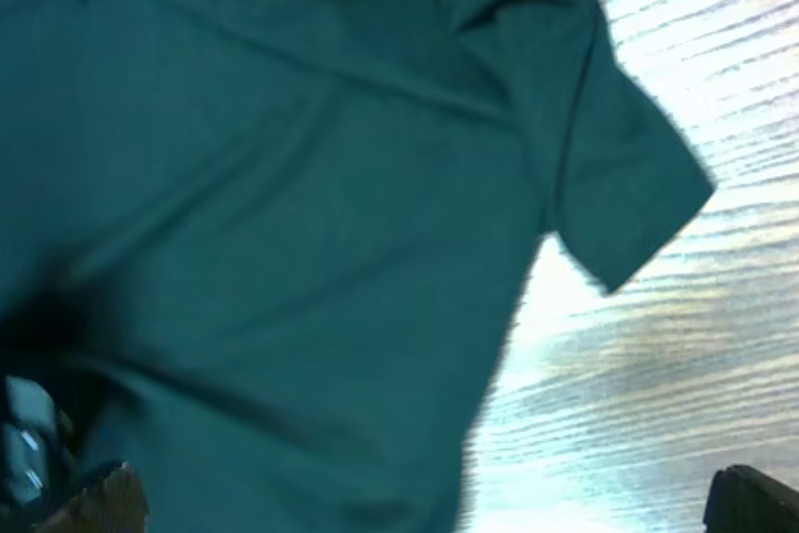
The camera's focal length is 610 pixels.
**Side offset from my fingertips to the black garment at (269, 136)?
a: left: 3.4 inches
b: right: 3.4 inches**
a

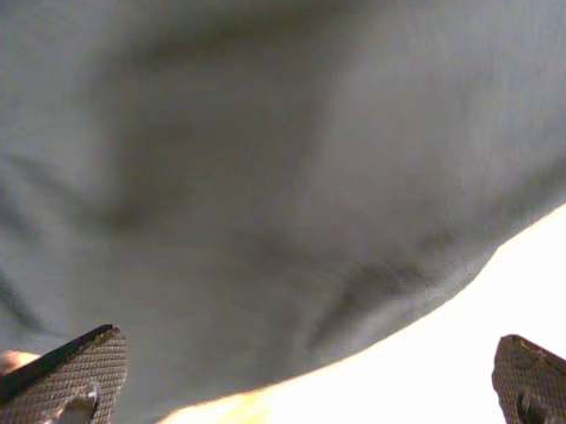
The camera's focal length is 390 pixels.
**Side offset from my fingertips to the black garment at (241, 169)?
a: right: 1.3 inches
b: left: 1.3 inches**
b

